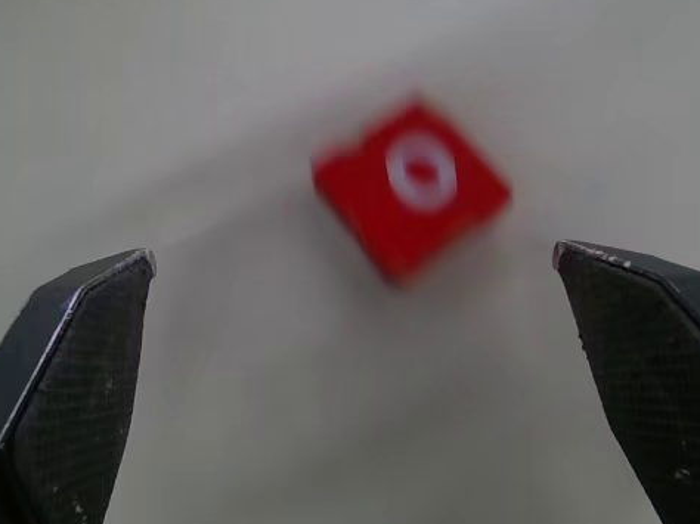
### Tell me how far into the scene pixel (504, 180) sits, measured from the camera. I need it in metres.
approx. 0.118m

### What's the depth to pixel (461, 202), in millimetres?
approx. 116mm

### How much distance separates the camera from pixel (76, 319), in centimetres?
approx. 6.8cm

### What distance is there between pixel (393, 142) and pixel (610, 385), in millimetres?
approx. 61mm

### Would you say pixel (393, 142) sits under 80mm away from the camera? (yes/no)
no

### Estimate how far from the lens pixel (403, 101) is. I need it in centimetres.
approx. 13.2cm

